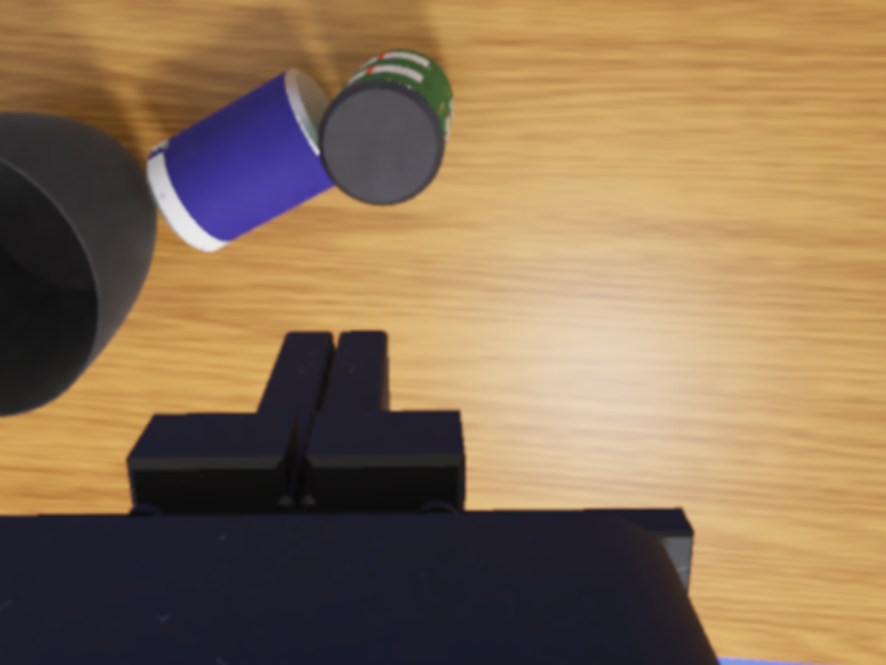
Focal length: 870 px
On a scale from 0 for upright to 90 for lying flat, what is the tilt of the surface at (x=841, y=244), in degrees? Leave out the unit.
90
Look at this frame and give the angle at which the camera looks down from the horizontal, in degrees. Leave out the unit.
64
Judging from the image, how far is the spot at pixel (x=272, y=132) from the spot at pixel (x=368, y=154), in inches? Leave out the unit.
3.1
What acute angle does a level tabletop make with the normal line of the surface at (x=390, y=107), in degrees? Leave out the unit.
90
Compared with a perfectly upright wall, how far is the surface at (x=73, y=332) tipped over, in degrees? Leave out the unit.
11
